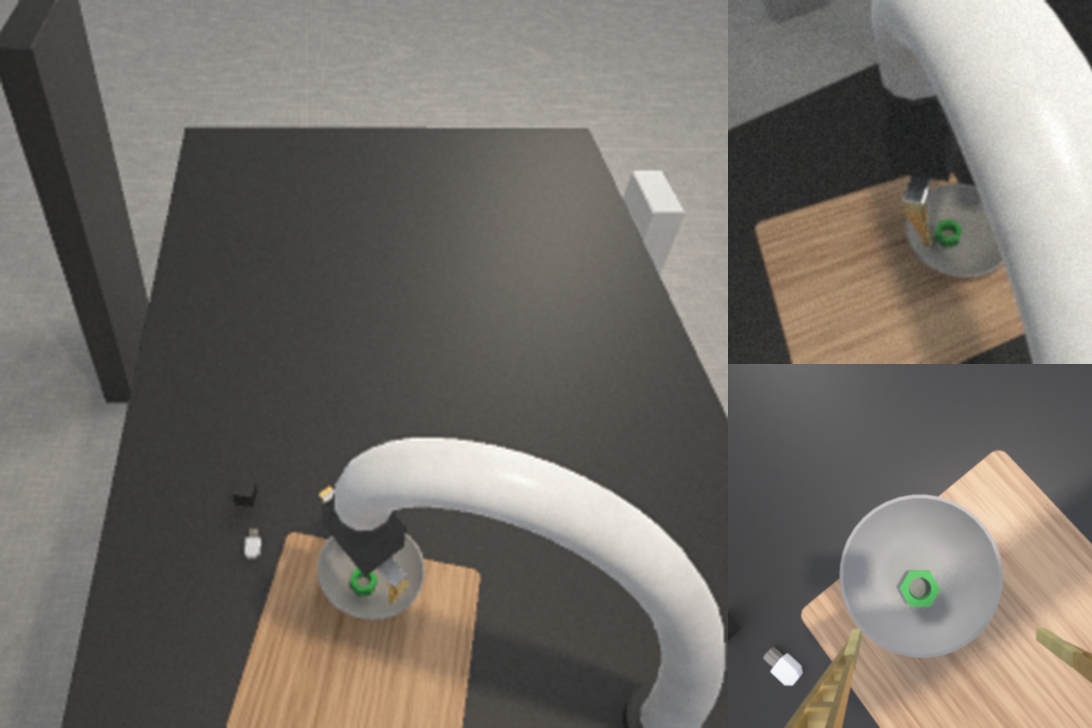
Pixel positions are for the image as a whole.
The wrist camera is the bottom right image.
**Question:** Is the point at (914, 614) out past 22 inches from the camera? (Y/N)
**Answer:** N

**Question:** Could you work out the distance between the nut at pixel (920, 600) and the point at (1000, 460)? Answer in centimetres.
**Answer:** around 15.8 centimetres

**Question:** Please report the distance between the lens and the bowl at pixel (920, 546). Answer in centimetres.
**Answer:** around 23.3 centimetres

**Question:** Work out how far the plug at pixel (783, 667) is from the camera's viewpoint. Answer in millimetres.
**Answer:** around 222 millimetres

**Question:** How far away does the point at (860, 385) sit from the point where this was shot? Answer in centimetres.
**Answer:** around 25.0 centimetres

